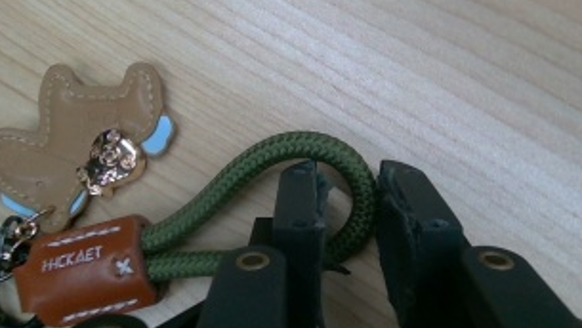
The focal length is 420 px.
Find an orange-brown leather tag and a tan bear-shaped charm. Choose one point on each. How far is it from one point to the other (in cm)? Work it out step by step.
Orange-brown leather tag: pixel (83, 277), depth ≈ 10.9 cm
Tan bear-shaped charm: pixel (37, 159), depth ≈ 12.2 cm
Offset in the image plane ≈ 3.8 cm
Depth offset = 12.2 - 10.9 = 1.3 cm
Straight-line distance = √(offset in the image plane² + depth offset²) = √(3.8² + 1.3²) = 4.0 cm
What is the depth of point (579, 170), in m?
0.11
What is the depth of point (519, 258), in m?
0.07
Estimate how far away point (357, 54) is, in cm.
11.5
